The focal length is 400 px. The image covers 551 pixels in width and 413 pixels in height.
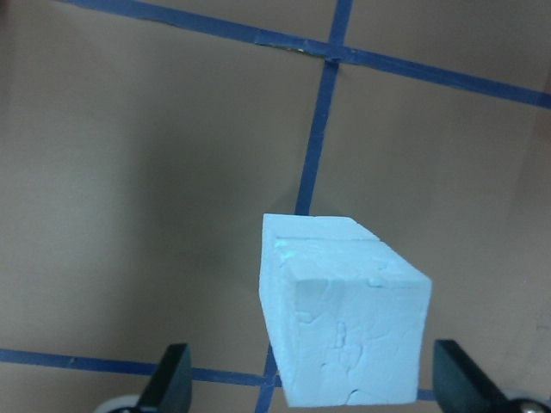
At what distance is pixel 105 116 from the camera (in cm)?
24.9

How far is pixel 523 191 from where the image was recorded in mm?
290

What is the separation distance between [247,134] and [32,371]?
0.22 metres

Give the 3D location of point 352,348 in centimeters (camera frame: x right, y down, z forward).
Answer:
(3.1, 5.8, 16.5)

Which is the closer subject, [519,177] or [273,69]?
[273,69]

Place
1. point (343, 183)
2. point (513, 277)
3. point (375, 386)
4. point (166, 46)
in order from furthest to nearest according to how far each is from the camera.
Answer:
point (513, 277), point (343, 183), point (166, 46), point (375, 386)

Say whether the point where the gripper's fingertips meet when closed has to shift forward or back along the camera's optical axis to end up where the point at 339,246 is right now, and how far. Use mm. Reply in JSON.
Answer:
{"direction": "forward", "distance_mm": 46}

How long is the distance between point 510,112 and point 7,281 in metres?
0.36

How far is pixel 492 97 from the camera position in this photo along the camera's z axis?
273mm

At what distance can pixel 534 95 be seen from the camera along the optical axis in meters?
0.28

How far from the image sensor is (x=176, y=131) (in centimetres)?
25.6

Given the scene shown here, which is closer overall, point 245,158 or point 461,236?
point 245,158

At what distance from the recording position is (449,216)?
288mm

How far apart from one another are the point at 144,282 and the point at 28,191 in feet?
0.31

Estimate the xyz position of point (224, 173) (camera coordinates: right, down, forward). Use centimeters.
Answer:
(-3.5, -2.3, 26.4)

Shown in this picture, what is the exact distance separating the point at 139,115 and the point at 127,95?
0.01m

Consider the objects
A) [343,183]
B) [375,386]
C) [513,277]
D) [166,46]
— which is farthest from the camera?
[513,277]

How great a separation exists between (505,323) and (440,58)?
0.683 ft

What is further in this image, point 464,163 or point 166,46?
point 464,163

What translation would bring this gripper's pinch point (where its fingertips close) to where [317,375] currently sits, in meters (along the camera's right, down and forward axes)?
(0.004, 0.012, 0.005)

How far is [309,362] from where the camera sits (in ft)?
0.54

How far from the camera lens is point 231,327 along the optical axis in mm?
287

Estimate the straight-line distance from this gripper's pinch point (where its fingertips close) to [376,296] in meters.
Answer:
0.04

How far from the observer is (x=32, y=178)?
252mm

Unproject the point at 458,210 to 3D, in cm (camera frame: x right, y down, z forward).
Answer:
(13.0, 0.2, 28.8)

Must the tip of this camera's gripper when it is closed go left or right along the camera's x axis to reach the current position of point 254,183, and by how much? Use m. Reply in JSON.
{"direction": "left", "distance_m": 0.028}

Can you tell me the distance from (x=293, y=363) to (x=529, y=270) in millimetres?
232
